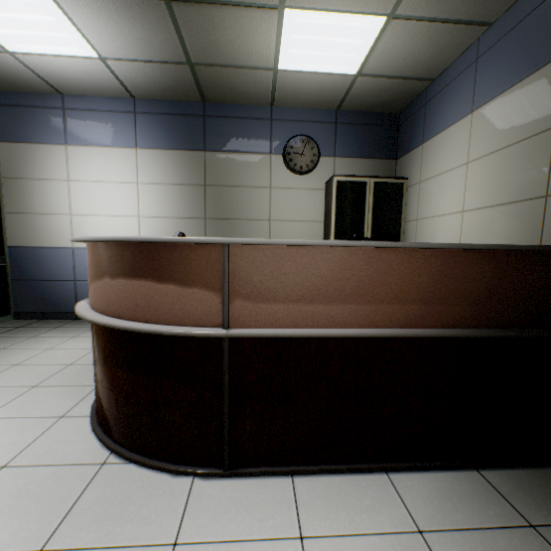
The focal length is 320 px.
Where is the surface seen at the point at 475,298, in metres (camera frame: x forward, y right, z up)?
(1.58, 1.01, -0.12)

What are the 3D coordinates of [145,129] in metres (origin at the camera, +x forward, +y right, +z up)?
(4.89, -1.92, 2.15)

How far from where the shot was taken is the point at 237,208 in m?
5.05

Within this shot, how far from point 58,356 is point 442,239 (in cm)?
446

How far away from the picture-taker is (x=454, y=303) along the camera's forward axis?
1.57 metres

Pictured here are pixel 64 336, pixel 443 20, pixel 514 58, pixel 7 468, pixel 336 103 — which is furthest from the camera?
pixel 336 103

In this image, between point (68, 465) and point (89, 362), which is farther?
point (89, 362)

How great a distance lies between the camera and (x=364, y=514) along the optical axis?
1.34 meters

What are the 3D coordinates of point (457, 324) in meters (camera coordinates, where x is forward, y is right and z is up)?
(1.58, 0.93, -0.25)

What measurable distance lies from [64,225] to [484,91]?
5.63 metres

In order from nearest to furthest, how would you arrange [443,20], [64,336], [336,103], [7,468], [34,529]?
[34,529]
[7,468]
[443,20]
[64,336]
[336,103]

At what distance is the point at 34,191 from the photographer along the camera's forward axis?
4.87m

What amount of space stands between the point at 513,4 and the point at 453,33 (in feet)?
1.61

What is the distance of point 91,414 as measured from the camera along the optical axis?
209 cm

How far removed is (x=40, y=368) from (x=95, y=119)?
144 inches

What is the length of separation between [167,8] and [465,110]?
310 cm

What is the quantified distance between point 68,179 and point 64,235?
842 millimetres

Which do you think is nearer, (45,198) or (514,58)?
(514,58)

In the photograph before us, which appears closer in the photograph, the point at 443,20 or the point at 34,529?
the point at 34,529

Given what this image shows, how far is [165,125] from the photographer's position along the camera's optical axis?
490 centimetres

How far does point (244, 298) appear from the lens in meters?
1.51

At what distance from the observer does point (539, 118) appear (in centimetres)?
251

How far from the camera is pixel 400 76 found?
13.1 feet
